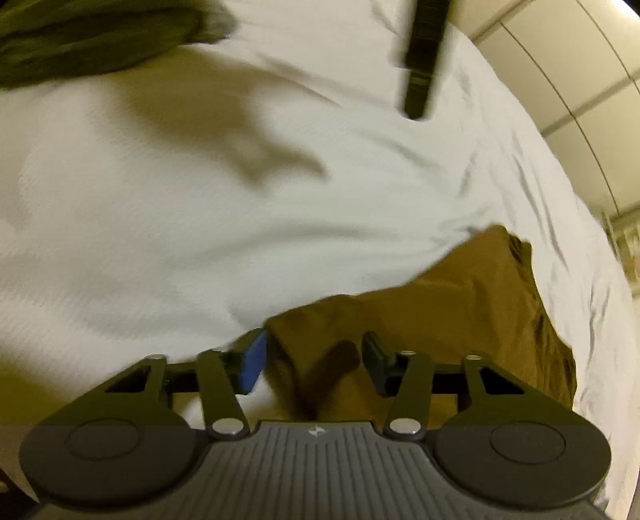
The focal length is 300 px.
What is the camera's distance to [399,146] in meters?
0.29

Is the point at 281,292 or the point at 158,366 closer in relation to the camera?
the point at 158,366

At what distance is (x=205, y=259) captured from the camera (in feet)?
0.54

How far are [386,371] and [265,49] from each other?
298 mm

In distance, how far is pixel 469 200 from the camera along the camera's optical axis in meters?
0.34

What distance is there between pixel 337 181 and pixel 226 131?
0.10 metres

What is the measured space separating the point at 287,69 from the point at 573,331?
0.72m

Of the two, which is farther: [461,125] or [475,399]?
[461,125]

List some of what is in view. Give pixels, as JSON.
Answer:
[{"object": "blurry grey garment", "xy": [100, 36]}, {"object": "shorts", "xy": [459, 303]}]

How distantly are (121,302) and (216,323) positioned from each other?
5.7cm

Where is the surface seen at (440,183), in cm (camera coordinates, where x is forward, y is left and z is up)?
(31.1, -13.7, 10.5)

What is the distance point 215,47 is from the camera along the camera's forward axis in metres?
0.21

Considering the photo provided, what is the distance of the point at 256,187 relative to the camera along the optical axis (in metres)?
0.19

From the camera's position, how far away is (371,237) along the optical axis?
234mm

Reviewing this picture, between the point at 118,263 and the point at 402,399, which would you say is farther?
the point at 118,263

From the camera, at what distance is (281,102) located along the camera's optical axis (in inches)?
8.80

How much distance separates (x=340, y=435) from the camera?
54mm

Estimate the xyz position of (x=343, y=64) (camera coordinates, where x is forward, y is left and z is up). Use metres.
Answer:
(0.280, -0.025, 0.242)
